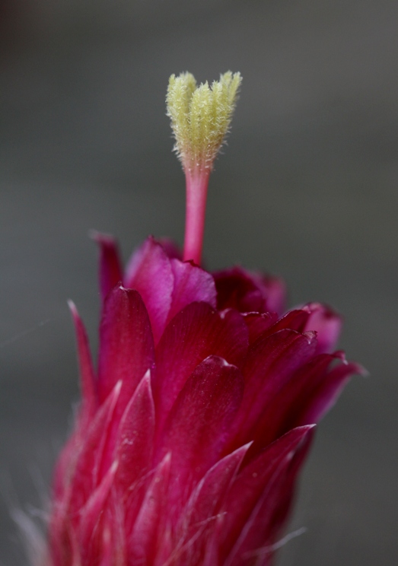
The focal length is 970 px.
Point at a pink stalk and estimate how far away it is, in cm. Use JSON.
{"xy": [195, 214], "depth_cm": 7.2}
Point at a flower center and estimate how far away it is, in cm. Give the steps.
Position in the image: (199, 142)
Endpoints: (190, 259), (204, 83)
Apparent size = √((204 − 190)² + (259 − 83)²) = 177 px
True size ≈ 1.3 cm
Distance from the camera = focal length × true size ÷ apparent size = 970 × 1.3 ÷ 177 = 7.1 cm
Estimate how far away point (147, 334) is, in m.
0.07
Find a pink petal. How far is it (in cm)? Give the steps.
Position in the image: (200, 421)
Endpoints: (173, 500), (224, 360)
Apparent size = √((224 − 173)² + (500 − 360)²) = 149 px
True size ≈ 1.1 cm
Distance from the camera = focal length × true size ÷ apparent size = 970 × 1.1 ÷ 149 = 7.2 cm
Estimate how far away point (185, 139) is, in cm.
7.0
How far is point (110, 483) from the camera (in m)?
0.07
